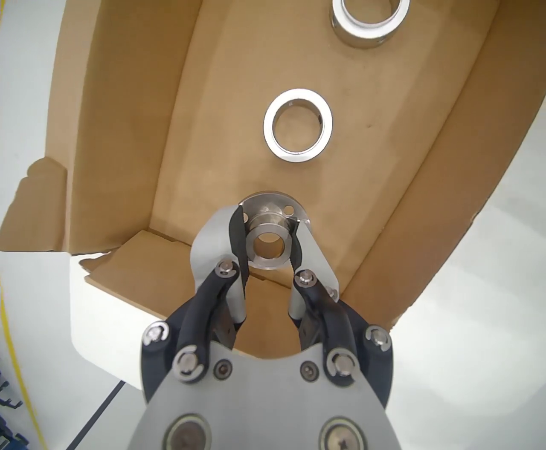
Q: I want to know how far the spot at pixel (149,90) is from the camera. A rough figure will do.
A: Looking through the camera, the spot at pixel (149,90) is about 14 cm away.
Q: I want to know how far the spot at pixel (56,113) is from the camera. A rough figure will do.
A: Looking through the camera, the spot at pixel (56,113) is about 12 cm away.
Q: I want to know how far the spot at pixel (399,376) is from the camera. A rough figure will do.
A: Looking through the camera, the spot at pixel (399,376) is about 21 cm away.
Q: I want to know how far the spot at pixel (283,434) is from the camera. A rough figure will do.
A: Looking through the camera, the spot at pixel (283,434) is about 5 cm away.
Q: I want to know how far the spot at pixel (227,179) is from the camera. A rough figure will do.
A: Looking through the camera, the spot at pixel (227,179) is about 18 cm away.
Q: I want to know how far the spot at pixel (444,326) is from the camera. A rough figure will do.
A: Looking through the camera, the spot at pixel (444,326) is about 19 cm away.
